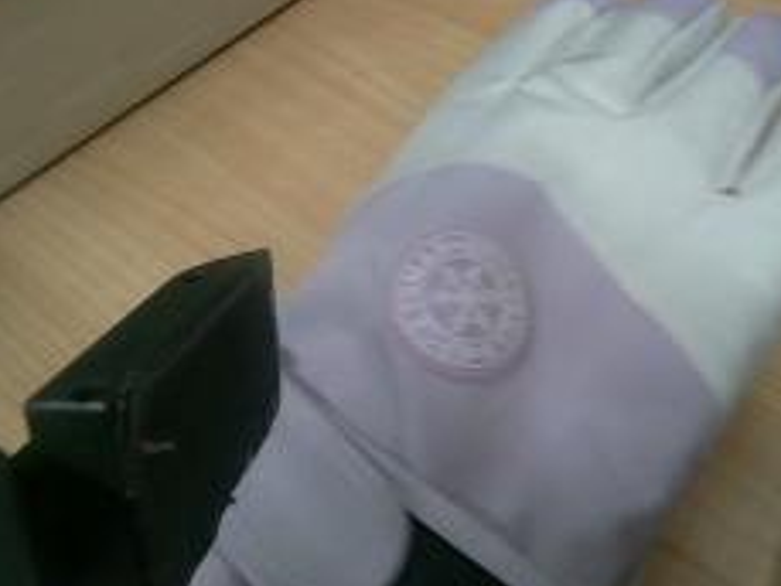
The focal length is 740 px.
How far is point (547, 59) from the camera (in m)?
0.197
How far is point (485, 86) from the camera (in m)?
0.193
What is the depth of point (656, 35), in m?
0.194
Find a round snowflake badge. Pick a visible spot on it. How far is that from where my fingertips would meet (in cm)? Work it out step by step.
Where the fingertips would meet: at (551, 305), depth ~ 11.2 cm
Round snowflake badge: at (455, 287), depth ~ 15.8 cm
Ahead = object depth - fingertip depth = 15.8 - 11.2 = 4.6 cm
Right of the fingertips ~ -1.7 cm
Down from the fingertips ~ -0.1 cm
Total distance = sqrt(ahead**2 + right**2 + down**2) = sqrt(4.6**2 + (-1.7)**2 + (-0.1)**2) = 4.9 cm
